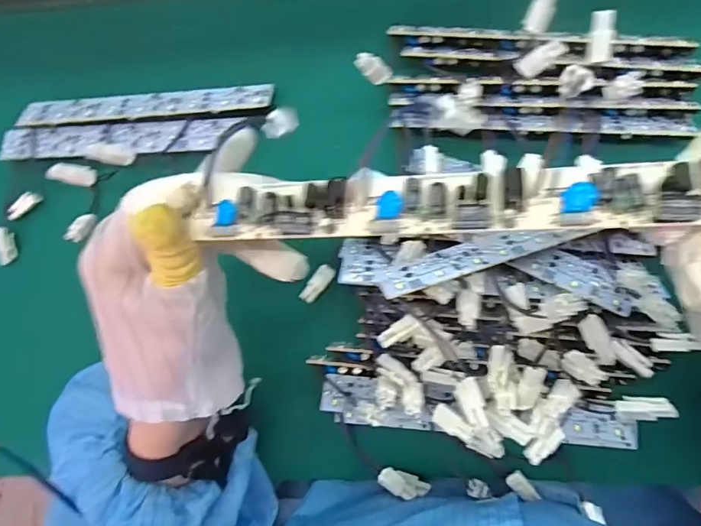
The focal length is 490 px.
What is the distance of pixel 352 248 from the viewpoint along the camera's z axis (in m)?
0.333

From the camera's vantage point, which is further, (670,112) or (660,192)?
(670,112)

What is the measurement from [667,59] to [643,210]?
0.726ft

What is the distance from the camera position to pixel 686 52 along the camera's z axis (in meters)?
0.301

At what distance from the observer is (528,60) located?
0.265 m

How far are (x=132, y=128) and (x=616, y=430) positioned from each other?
39.0 cm

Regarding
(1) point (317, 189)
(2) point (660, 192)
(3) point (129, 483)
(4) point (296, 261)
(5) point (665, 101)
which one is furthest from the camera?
(5) point (665, 101)

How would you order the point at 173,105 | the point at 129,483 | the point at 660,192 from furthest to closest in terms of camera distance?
the point at 173,105, the point at 129,483, the point at 660,192

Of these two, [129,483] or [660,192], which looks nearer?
[660,192]

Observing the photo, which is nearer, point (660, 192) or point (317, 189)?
point (660, 192)

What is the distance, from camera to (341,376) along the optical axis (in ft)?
1.080

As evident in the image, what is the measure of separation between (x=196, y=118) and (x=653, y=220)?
0.306 meters

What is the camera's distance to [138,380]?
22.4cm

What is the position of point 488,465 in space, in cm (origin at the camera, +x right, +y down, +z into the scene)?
(9.1, 13.4, 31.9)

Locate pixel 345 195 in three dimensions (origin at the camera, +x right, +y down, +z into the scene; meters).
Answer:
(-0.002, -0.025, 0.184)

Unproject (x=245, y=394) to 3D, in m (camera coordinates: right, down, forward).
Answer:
(-0.055, 0.069, 0.260)

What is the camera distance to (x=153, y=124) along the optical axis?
1.208ft

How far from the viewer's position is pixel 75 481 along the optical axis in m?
0.271

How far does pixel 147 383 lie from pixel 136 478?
3.18 inches

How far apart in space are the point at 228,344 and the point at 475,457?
0.605 ft

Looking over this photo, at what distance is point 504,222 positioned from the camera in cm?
16.7

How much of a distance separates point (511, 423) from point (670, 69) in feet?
0.796

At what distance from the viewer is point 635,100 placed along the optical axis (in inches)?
11.98
